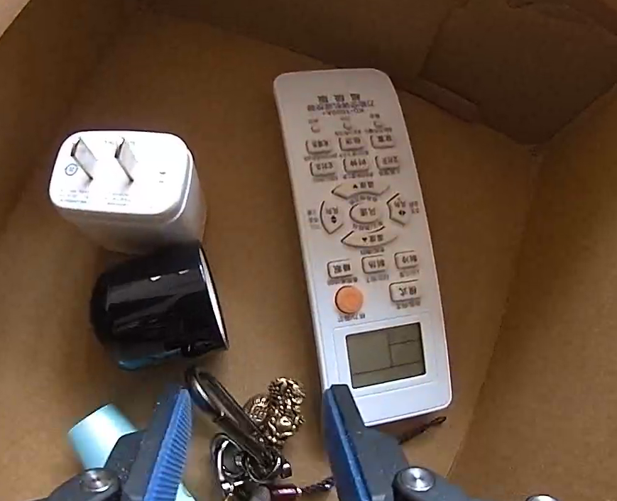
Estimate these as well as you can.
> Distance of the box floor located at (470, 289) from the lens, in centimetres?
about 17.0 cm
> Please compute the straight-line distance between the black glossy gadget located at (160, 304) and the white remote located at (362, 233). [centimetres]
about 7.1 cm
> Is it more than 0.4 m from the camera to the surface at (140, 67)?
no
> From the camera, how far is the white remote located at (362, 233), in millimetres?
about 149 mm
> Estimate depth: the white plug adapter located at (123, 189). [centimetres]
about 11.4 cm
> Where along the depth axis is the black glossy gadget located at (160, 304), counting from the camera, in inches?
about 4.8 in
